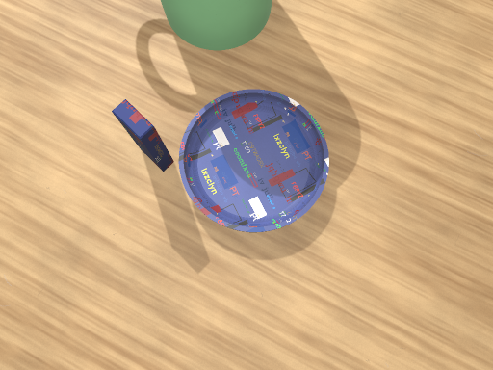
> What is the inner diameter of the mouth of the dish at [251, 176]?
10.3 centimeters
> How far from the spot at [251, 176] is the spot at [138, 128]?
9.6 centimeters
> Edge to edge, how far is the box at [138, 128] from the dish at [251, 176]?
0.6 centimeters
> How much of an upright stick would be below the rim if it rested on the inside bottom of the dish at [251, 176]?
1.3 centimeters
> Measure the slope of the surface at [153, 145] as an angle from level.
90 deg
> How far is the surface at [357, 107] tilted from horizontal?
0 deg
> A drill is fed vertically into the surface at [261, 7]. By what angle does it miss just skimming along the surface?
2 deg
